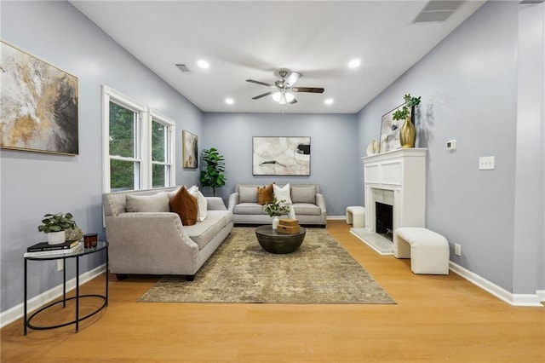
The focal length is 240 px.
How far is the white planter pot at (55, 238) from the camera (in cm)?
177.1
